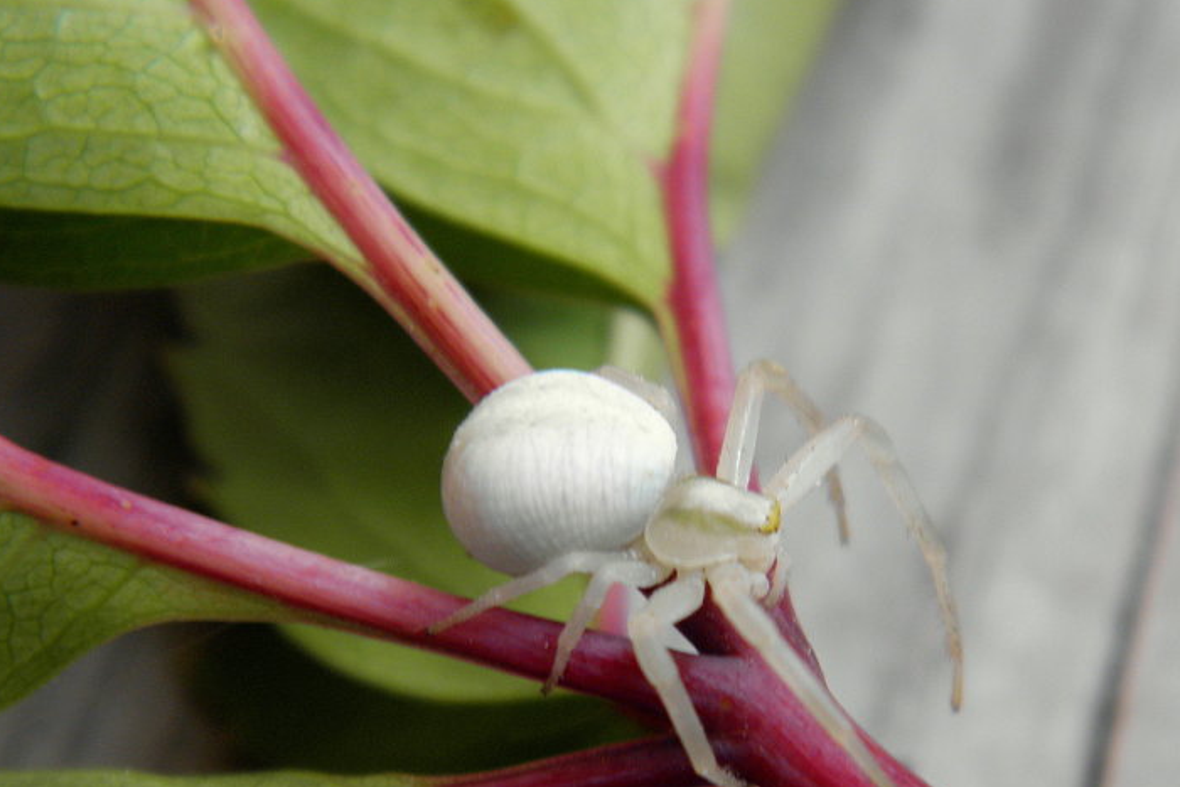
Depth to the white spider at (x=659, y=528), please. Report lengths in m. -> about 0.060m
